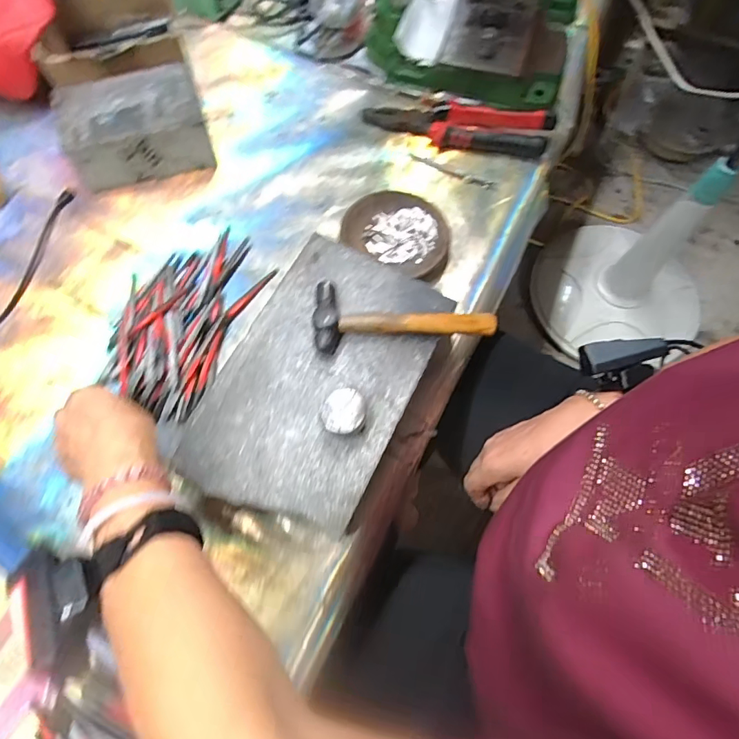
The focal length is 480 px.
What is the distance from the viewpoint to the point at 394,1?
592 mm

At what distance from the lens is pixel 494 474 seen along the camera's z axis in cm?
45.6

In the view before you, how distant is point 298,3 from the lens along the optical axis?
66.5 centimetres

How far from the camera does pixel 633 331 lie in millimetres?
1061

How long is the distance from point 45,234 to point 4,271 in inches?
2.18

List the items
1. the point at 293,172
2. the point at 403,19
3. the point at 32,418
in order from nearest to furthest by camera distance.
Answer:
the point at 32,418, the point at 293,172, the point at 403,19

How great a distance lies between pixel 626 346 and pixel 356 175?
34.7 centimetres

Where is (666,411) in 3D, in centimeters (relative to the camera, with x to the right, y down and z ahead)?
(18.5, 2.6, 30.1)

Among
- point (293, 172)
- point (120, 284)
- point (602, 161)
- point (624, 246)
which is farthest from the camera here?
point (602, 161)

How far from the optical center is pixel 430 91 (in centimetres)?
60.7

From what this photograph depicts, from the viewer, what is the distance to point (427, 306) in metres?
0.430

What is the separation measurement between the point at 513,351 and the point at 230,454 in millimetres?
374

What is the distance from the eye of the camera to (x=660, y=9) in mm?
1442

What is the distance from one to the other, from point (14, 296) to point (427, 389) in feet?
1.423

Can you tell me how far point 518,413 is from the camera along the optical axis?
0.618m

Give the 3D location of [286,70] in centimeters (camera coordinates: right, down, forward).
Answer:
(-10.7, -38.4, 62.1)

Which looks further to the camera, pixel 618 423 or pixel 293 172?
pixel 293 172

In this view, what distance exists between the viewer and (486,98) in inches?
23.42

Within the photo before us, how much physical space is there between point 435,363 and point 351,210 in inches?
7.68

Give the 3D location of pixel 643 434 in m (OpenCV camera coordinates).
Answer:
(0.176, 0.042, 0.311)

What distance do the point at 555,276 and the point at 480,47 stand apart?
0.657 metres

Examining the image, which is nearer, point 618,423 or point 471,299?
point 618,423

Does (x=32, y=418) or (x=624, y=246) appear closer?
(x=32, y=418)
